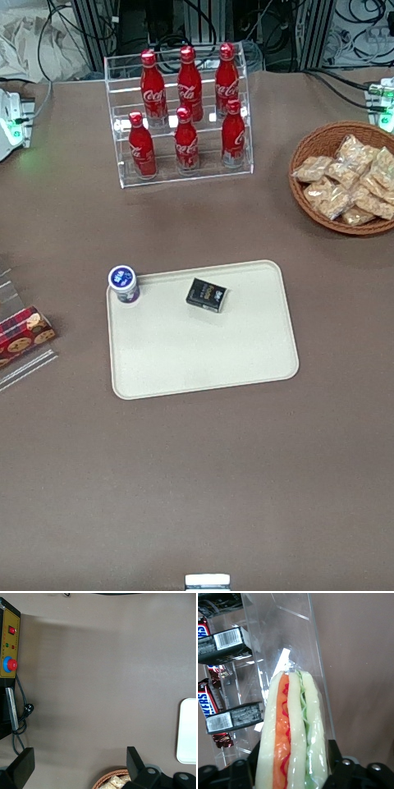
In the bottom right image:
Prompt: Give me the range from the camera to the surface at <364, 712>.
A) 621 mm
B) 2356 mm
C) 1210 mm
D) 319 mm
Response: D

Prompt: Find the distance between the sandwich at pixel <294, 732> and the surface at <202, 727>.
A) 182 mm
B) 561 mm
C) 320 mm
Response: C

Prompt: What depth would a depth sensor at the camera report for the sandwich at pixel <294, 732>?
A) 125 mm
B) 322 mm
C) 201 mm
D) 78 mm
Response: A

